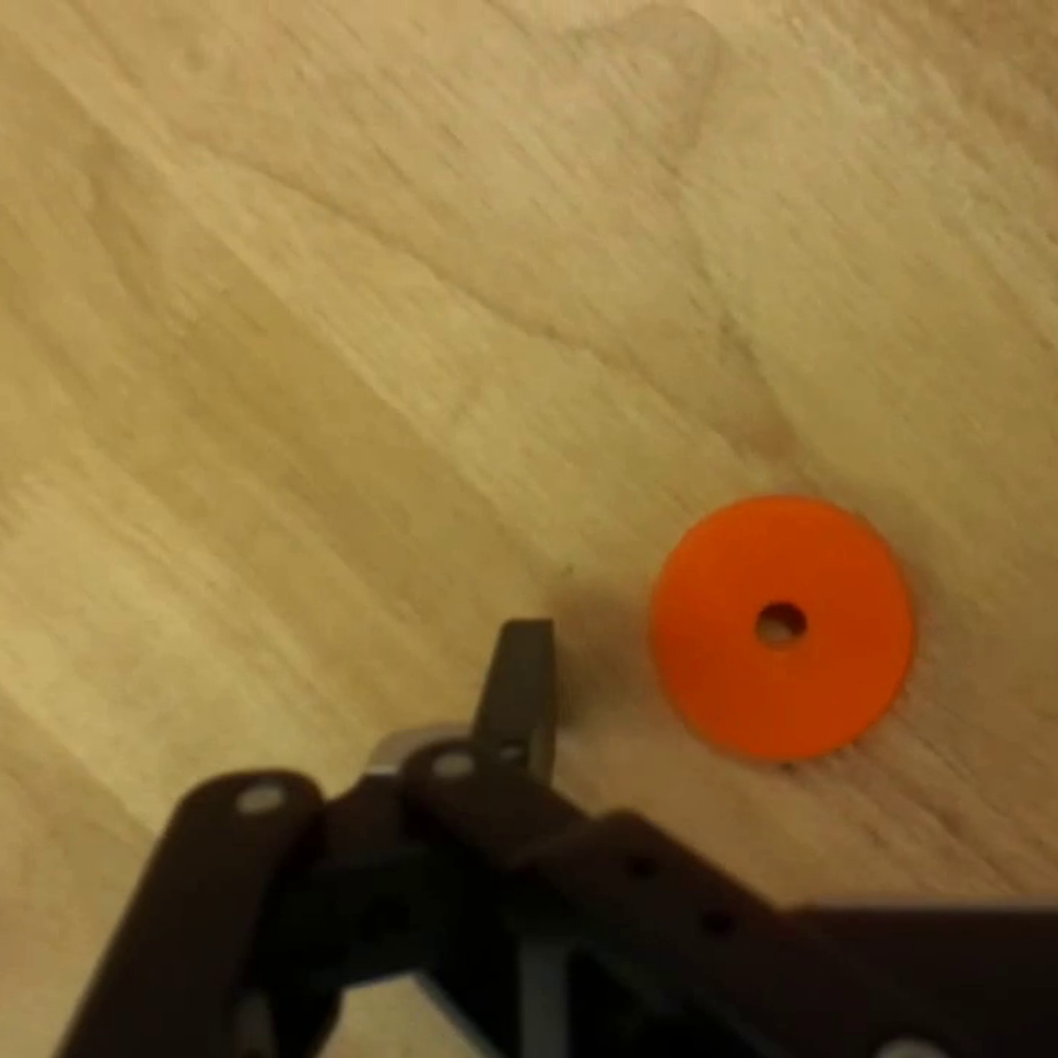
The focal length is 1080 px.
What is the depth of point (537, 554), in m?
0.16
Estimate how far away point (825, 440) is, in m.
0.15
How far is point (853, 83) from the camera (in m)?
0.15
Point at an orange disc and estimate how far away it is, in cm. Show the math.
Location: (779, 592)
Edge pixels: (739, 501), (823, 752)
Size in pixels = √((823 − 739)² + (752 − 501)²) = 265 px
Actual size ≈ 3.7 cm
Distance from the camera = focal length × actual size ÷ size in pixels = 1080 × 3.7 ÷ 265 = 15.1 cm
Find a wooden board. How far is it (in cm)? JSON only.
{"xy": [269, 321], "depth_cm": 16.1}
